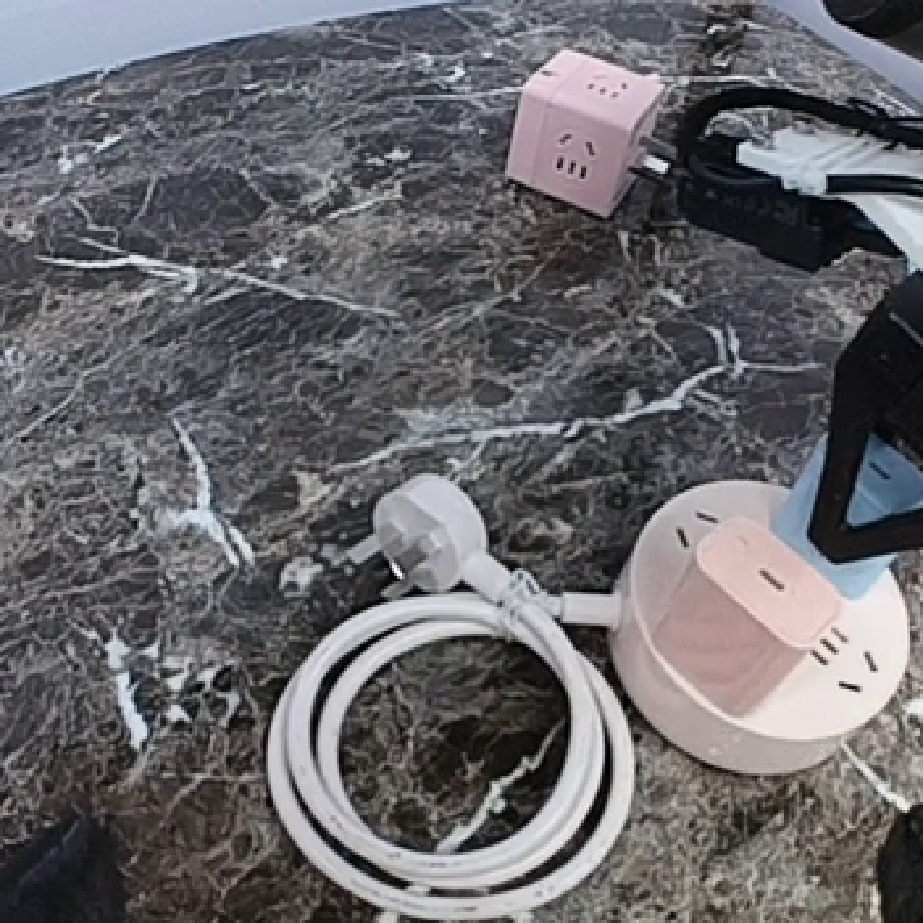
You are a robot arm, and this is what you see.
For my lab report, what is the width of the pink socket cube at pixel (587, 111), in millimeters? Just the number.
63
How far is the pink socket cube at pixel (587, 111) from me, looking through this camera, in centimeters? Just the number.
41.7
